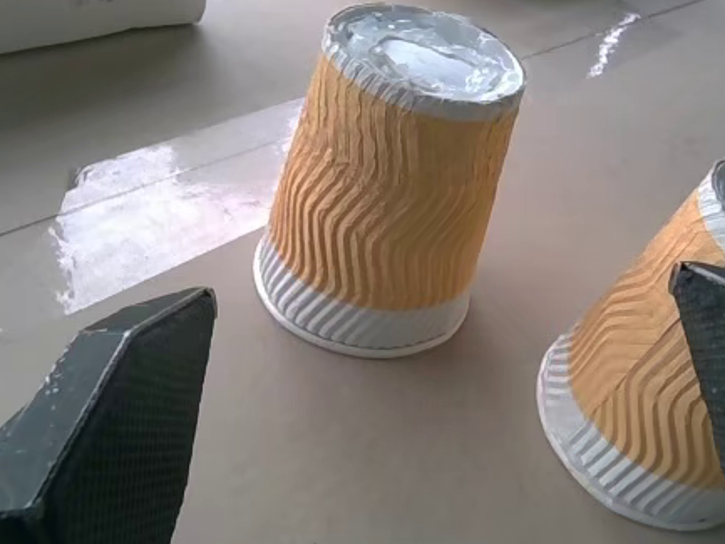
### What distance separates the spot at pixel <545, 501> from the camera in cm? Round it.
18 centimetres

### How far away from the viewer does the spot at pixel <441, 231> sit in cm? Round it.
19 centimetres

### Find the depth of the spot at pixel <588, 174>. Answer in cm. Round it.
31 centimetres

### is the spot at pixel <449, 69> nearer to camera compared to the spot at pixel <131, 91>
Yes

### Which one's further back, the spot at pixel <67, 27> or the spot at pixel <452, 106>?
The spot at pixel <67, 27>

